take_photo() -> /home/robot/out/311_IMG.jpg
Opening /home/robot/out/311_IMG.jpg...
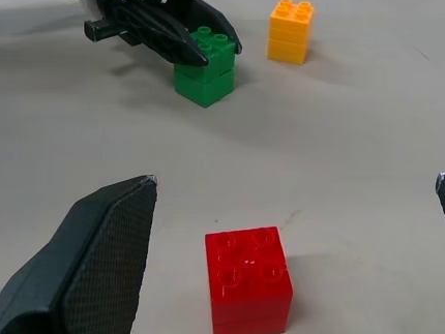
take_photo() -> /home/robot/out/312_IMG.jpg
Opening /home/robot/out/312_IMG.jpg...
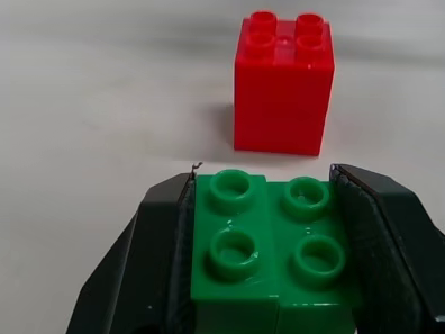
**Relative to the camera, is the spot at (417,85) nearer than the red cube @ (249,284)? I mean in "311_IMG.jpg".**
no

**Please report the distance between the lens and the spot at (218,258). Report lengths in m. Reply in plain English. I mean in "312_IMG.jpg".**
Approximately 0.076 m.

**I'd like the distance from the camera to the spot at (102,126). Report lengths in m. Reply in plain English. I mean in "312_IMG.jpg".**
It's 0.165 m away.

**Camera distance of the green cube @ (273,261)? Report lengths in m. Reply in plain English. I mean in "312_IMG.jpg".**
Somewhere near 0.080 m.

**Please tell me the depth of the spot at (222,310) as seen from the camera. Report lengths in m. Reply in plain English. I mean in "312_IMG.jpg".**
Close to 0.077 m.

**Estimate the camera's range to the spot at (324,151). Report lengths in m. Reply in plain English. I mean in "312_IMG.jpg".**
I'd say 0.156 m.

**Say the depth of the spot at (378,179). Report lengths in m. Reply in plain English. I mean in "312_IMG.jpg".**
0.086 m or so.

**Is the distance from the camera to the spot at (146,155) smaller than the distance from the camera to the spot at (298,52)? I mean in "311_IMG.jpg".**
yes

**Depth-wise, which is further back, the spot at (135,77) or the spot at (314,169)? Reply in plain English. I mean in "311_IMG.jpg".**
The spot at (135,77), it's more distant.

